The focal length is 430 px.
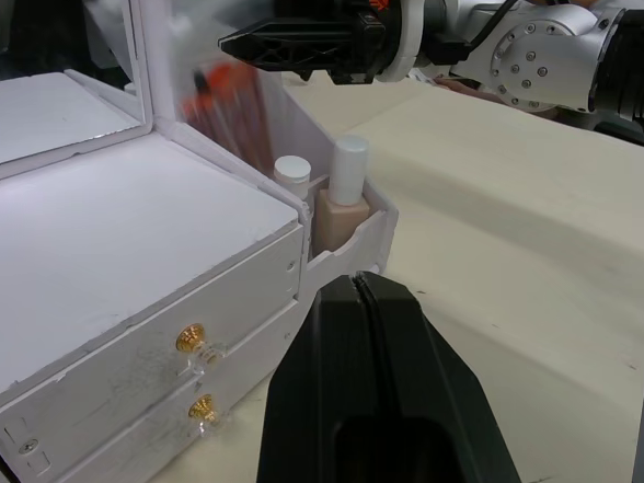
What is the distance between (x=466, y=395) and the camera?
0.064 metres

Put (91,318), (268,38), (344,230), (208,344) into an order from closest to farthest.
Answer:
1. (91,318)
2. (208,344)
3. (268,38)
4. (344,230)

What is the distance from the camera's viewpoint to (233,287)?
0.639ft

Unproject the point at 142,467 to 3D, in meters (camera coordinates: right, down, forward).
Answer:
(-0.083, 0.105, 0.198)

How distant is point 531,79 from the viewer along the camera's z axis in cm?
26.4

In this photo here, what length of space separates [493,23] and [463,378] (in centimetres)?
26.0

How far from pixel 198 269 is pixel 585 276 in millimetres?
355

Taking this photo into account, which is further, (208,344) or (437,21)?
(437,21)

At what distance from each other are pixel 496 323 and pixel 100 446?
27.8cm

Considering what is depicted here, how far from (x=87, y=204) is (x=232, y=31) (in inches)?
5.33

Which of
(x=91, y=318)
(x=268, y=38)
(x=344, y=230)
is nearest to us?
(x=91, y=318)

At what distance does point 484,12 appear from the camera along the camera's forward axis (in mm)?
270

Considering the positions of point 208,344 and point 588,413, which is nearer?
point 208,344

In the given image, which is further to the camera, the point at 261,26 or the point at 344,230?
the point at 344,230

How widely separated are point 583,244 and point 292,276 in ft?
1.092

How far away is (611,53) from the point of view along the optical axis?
0.774 feet

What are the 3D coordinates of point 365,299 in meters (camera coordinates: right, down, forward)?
(0.008, 0.011, 0.081)

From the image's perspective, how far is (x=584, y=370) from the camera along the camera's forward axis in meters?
0.305

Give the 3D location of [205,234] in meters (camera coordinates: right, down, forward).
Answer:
(-0.054, -0.003, 0.200)

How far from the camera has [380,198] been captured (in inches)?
12.83

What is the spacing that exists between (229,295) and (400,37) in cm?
18.2

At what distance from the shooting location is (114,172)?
9.23 inches

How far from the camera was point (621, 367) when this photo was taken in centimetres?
31.0
